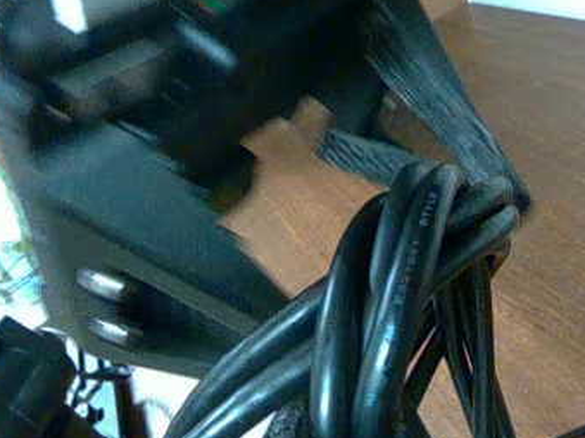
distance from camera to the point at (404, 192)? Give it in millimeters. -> ~91 mm.
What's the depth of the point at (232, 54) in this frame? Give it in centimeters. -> ~13.0 cm.
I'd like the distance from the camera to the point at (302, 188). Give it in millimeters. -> ~716 mm.
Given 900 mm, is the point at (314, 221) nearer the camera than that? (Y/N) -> Y.
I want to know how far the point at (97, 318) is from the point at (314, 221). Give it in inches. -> ~20.6 in.
